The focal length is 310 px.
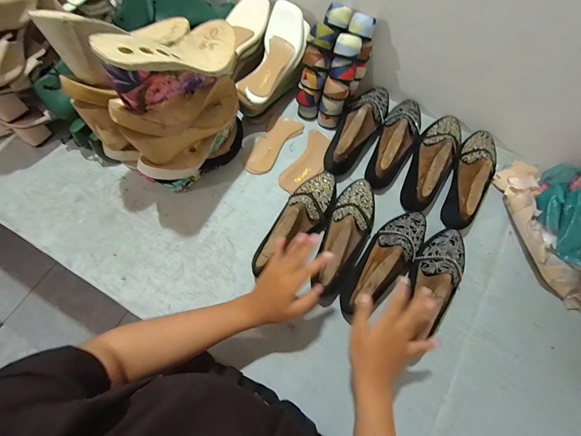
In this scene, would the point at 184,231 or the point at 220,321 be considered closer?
the point at 220,321

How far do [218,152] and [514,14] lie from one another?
0.60 meters

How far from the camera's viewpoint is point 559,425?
1.636 feet

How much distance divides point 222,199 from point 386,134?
0.37 meters

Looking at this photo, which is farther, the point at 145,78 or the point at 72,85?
the point at 72,85

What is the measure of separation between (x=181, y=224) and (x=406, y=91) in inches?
22.59

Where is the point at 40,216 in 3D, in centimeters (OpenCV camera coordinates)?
(-50.4, -0.2, 61.8)

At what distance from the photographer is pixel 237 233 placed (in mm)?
617

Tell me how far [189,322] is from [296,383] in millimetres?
231

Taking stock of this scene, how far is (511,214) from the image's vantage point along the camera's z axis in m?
0.61

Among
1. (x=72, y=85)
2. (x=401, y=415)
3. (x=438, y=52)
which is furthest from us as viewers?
(x=438, y=52)

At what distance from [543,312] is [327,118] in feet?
1.85

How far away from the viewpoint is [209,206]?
0.64 metres

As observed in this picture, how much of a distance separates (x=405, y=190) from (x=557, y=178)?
264mm

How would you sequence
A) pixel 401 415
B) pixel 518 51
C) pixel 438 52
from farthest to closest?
pixel 438 52
pixel 518 51
pixel 401 415

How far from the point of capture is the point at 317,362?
52.8cm

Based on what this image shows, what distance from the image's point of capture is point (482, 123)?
65.9cm

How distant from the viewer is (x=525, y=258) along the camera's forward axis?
596mm

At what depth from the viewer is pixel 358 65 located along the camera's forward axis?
633 millimetres

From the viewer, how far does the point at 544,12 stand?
0.51 m

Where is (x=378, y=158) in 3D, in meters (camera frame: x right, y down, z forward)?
(0.179, -0.121, 0.623)

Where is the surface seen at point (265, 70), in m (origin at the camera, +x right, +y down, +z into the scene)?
(-0.052, -0.311, 0.648)

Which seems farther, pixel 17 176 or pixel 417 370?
pixel 17 176
